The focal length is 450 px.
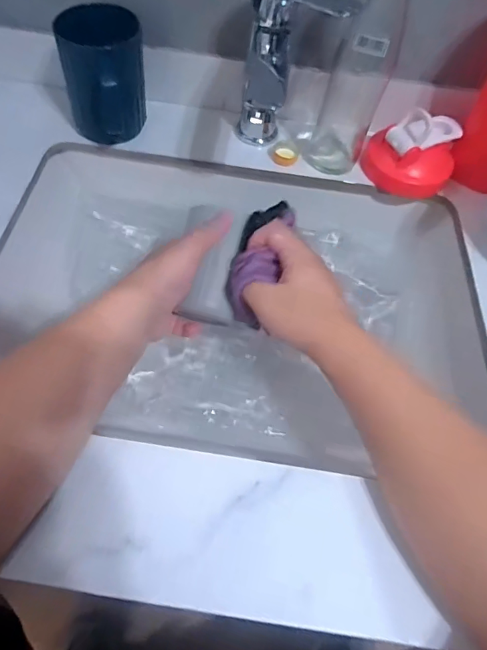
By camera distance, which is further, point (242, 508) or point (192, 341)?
point (192, 341)

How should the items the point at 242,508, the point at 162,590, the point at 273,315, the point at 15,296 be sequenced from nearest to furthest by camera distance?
1. the point at 162,590
2. the point at 242,508
3. the point at 273,315
4. the point at 15,296

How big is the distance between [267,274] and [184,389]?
0.155 metres

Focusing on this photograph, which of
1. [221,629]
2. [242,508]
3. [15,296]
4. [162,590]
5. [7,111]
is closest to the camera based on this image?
[162,590]

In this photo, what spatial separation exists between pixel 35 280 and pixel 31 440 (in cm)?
23.0

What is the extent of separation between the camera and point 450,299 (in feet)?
1.567

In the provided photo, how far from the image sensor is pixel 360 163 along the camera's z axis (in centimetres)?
49.1

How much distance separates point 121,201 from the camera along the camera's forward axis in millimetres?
535

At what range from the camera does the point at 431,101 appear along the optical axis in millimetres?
503

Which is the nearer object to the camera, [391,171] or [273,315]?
[273,315]

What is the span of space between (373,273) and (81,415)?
37.0cm

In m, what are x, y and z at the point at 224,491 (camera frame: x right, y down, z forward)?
(-0.014, 0.113, 0.321)

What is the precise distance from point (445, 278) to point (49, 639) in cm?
96.3

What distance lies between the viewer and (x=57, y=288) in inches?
18.40

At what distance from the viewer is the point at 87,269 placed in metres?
0.505

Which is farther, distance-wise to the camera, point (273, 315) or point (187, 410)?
point (187, 410)

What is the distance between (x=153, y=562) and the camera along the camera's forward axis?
29.3 centimetres

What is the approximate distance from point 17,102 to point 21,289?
9.29 inches

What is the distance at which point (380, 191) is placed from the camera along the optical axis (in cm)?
49.0

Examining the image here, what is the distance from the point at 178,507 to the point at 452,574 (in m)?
0.173

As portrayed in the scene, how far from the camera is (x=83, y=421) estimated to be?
30.5cm

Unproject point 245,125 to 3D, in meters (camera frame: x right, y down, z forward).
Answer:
(0.002, -0.227, 0.493)

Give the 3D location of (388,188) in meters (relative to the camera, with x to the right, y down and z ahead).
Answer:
(0.157, -0.149, 0.488)
